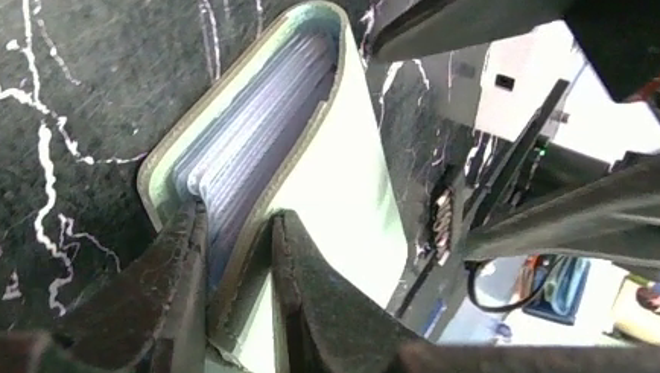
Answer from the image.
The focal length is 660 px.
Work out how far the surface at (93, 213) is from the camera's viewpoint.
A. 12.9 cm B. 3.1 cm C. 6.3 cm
A
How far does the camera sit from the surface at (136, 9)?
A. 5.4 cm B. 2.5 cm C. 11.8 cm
C
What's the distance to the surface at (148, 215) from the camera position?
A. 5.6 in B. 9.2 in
A
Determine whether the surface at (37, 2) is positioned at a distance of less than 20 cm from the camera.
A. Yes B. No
A
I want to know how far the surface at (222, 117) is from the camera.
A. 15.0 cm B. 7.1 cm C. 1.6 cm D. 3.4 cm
A
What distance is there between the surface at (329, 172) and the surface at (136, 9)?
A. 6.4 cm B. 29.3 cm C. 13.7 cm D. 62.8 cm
A
